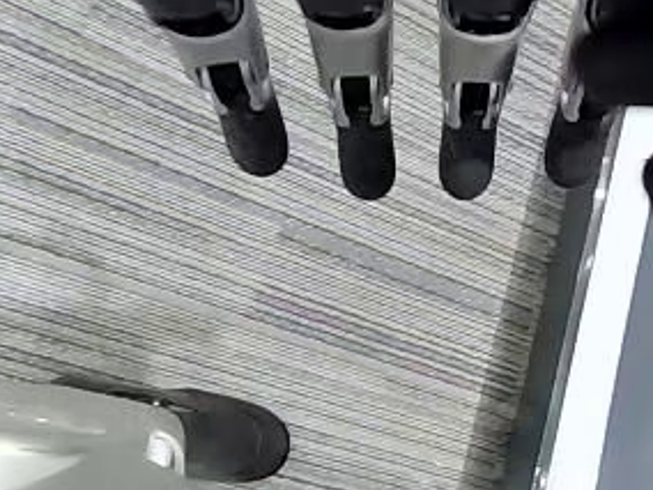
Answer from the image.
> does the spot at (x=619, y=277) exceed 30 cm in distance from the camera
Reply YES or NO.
YES
